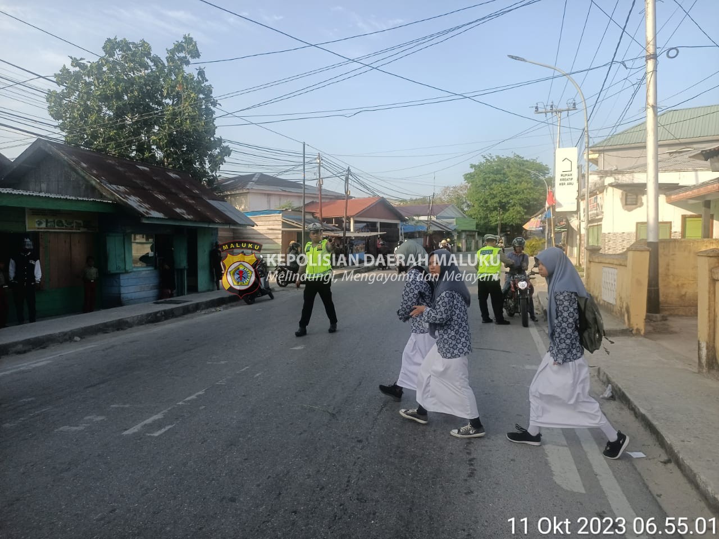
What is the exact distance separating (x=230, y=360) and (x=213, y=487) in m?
4.01

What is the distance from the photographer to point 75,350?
8852 millimetres

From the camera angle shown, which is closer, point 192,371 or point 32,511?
point 32,511

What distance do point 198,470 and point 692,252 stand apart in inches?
484

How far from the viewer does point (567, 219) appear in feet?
119

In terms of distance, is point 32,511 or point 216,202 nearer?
point 32,511

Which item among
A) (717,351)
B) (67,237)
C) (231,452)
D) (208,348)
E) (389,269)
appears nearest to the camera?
(231,452)

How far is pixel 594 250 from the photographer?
14609 mm

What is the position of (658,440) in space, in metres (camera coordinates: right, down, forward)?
(2.57, 1.47, 4.57)

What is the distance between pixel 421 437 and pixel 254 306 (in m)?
10.6

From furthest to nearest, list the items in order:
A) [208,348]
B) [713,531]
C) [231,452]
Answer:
[208,348] → [231,452] → [713,531]

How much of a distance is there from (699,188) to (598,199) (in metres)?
12.0

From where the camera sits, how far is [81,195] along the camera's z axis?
556 inches

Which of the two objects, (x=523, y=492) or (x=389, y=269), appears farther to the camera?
(x=389, y=269)

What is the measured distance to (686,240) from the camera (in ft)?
40.3

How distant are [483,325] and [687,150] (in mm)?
20507

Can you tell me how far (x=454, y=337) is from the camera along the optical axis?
4.61m

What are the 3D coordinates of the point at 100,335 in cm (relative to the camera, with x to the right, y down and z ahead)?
(-511, 130, 1048)

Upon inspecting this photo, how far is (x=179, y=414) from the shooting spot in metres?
5.16

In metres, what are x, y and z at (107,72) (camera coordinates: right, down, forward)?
(-11.01, -8.63, 23.19)

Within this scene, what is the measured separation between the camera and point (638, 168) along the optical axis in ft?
72.8

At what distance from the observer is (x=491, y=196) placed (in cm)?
5681

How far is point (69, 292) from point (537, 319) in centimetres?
1109
